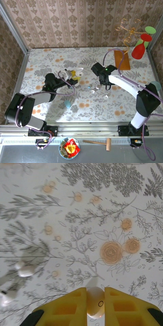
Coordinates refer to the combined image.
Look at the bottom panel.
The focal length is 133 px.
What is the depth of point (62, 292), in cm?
20.6
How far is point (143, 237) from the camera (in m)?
0.24
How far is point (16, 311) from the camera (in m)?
0.19
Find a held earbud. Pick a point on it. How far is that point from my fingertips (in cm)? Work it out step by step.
Where the fingertips would meet: at (95, 294), depth ≈ 9.3 cm
Held earbud: at (95, 300), depth ≈ 9.0 cm
Ahead = object depth − fingertip depth = 9.0 − 9.3 = -0.3 cm
Right of the fingertips ≈ 0.0 cm
Down from the fingertips ≈ 0.3 cm
Distance = √(ahead² + right² + down²) = √((-0.3)² + 0.0² + 0.3²) = 0.4 cm
